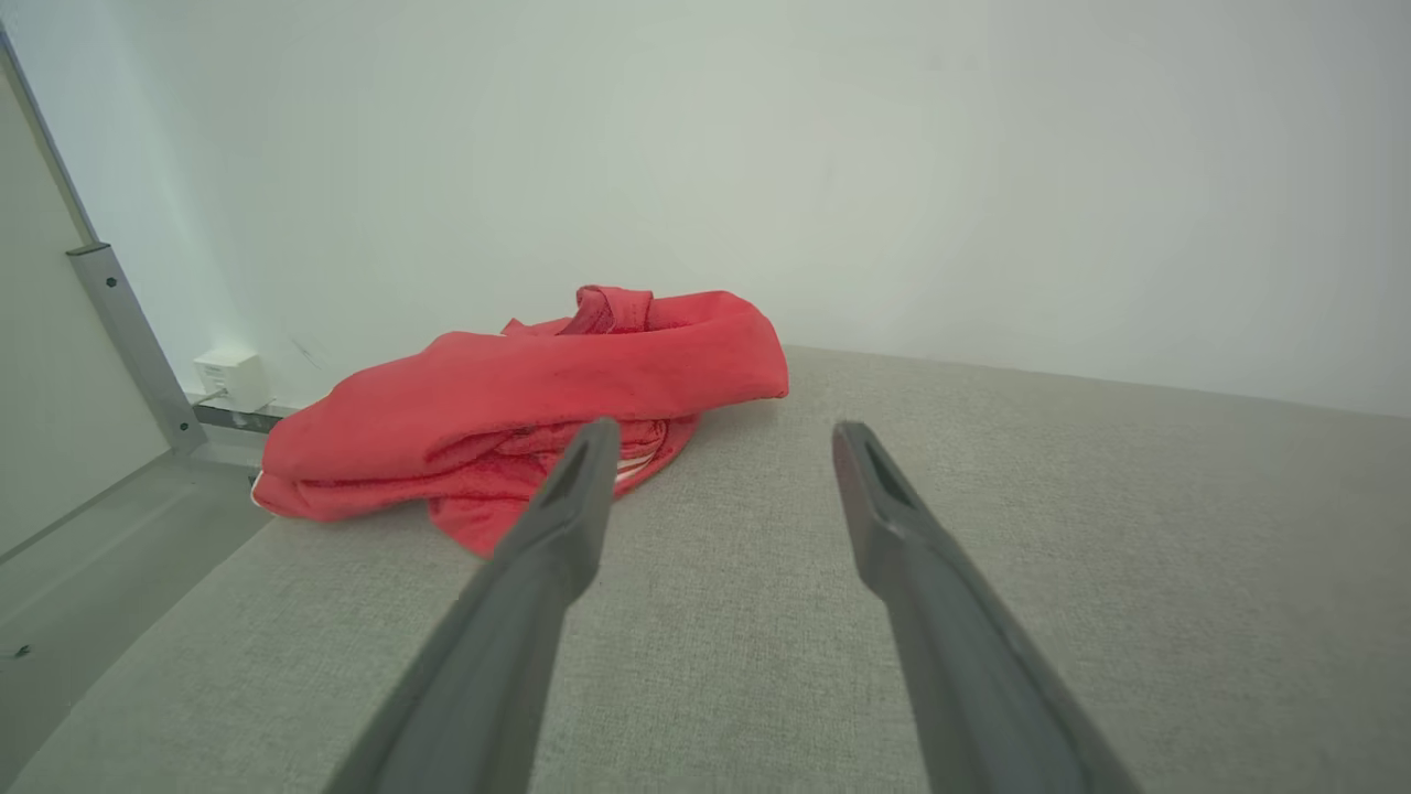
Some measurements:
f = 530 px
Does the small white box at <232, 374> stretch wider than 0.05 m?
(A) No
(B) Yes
B

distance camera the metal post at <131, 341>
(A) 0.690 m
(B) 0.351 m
A

